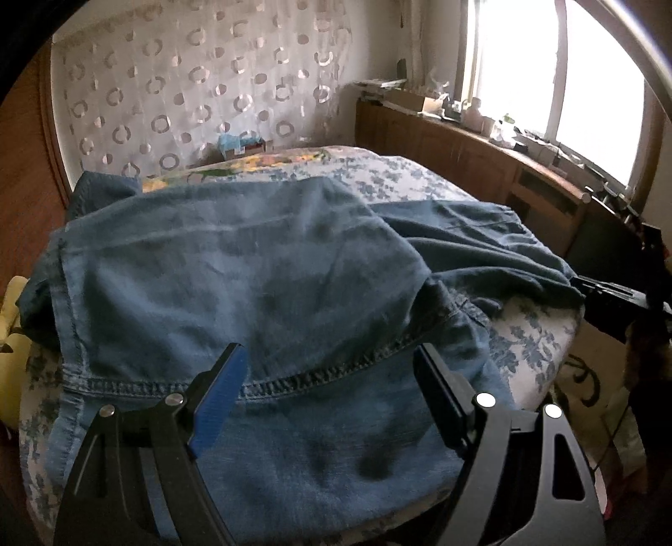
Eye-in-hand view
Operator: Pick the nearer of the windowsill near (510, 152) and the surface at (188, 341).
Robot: the surface at (188, 341)
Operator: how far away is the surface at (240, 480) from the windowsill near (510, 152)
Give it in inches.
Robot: 64.1 in
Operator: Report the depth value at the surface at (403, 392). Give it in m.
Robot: 0.143 m
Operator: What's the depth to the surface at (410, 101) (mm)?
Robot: 1503 mm
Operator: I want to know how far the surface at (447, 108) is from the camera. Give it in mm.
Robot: 1484 mm
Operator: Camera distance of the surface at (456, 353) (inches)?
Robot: 6.1 in
